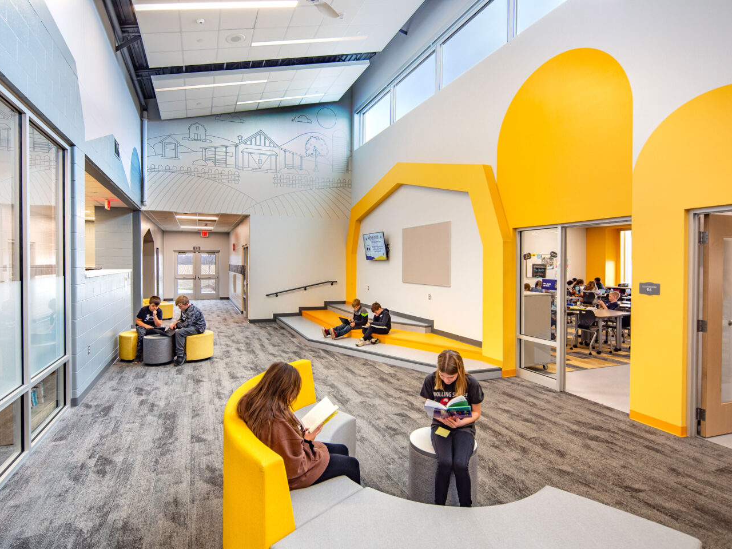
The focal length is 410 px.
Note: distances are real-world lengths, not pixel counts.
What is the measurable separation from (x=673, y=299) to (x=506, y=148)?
118 inches

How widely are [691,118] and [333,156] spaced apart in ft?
28.9

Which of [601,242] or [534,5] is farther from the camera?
[601,242]

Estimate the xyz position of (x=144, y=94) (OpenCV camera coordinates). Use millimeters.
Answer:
(-5195, -4209, 9392)

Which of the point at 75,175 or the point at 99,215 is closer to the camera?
the point at 75,175

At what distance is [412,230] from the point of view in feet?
27.5

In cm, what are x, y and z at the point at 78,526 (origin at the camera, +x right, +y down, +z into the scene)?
(-169, 149, 234)

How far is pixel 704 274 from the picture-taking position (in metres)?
3.82

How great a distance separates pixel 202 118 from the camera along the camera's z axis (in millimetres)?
10144

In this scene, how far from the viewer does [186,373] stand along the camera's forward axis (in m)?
5.84

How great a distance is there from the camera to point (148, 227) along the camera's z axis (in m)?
11.7

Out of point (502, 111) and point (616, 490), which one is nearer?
point (616, 490)

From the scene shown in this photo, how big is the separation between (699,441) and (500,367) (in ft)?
7.74

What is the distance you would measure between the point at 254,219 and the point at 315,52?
4530mm

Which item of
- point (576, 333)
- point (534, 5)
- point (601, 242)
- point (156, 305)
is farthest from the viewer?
point (601, 242)

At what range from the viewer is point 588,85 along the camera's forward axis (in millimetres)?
4707

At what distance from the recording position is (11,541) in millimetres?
2195

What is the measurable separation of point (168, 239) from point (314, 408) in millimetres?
15743

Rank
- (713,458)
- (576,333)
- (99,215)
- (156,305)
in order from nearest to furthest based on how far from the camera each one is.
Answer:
(713,458) → (156,305) → (576,333) → (99,215)

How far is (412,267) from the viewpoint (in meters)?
8.43

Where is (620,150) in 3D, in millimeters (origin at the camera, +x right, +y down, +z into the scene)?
(2663, -1302, 4388)

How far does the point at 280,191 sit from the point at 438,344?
638 cm

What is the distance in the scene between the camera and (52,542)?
2200 millimetres
